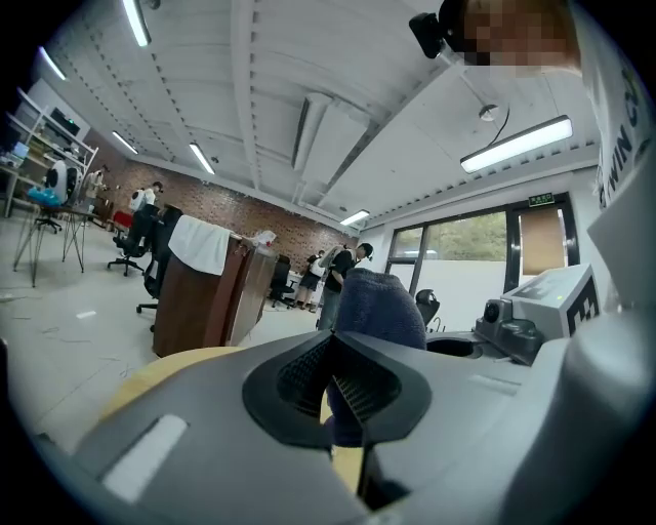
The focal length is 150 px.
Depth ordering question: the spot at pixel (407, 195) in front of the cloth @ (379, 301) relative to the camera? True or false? False.
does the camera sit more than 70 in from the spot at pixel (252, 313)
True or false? False.
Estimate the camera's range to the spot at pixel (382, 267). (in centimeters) 362.8
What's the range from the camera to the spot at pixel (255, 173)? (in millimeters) 3262
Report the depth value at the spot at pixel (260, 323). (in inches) 80.8
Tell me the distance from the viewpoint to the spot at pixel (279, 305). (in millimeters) 3196
